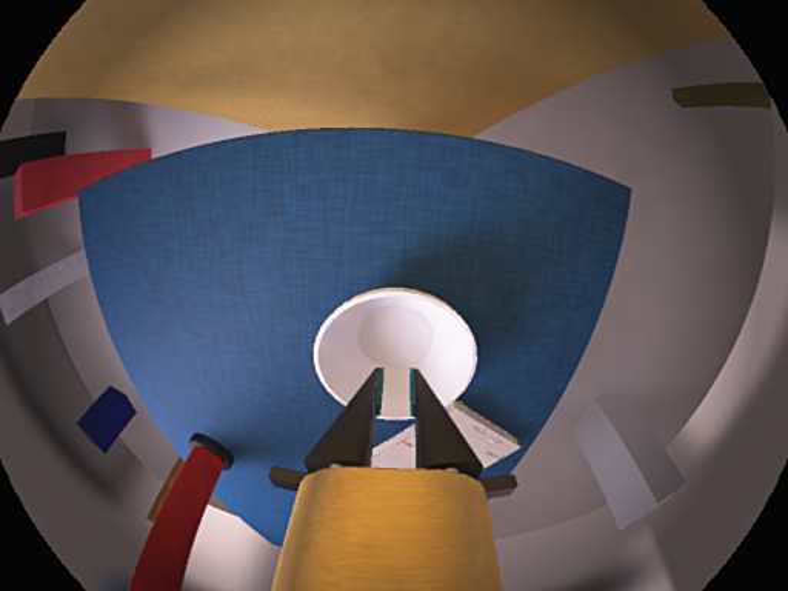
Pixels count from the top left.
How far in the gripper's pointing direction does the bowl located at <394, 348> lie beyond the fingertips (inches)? That'd be 3.1 in.
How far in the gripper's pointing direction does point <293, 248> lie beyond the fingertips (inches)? That'd be 3.1 in.
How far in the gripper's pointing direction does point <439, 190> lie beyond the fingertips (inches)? That'd be 3.1 in.
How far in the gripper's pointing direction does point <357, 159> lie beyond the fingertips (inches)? That'd be 3.0 in.
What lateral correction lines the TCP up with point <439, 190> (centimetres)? About 2.8 cm to the right, I think.
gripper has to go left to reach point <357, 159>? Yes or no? Yes
